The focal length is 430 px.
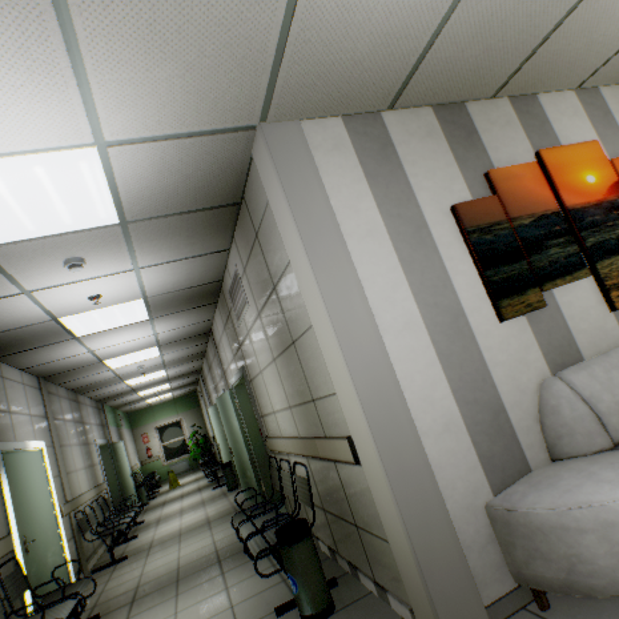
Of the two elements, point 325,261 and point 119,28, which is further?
point 325,261

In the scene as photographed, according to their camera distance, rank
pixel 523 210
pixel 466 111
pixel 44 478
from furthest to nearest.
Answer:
1. pixel 44 478
2. pixel 466 111
3. pixel 523 210

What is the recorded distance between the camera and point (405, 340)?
8.88 ft

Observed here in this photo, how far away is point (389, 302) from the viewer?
2.75m

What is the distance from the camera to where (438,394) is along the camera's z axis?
266cm

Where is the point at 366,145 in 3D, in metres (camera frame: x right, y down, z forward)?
(0.41, -1.17, 3.06)

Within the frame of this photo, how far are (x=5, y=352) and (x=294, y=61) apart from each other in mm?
5238

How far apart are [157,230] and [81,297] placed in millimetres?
1508

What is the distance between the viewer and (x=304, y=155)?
2855mm

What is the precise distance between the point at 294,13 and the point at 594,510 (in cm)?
284

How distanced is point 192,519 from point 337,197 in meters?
7.62

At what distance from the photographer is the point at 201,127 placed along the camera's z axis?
2663 millimetres

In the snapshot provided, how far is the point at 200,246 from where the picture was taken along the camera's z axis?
4377 mm

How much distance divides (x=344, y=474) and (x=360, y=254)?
63.7 inches

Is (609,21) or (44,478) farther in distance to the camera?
(44,478)

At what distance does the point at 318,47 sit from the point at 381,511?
8.91ft

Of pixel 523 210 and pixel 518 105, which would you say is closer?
pixel 523 210

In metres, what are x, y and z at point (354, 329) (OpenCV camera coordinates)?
(0.28, 0.12, 2.60)

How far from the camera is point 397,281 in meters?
2.81

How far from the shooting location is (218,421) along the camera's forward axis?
10538 mm

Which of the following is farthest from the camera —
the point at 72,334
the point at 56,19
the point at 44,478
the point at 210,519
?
the point at 210,519

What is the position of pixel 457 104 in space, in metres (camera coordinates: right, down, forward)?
(1.19, -1.64, 3.42)

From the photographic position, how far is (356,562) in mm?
3435
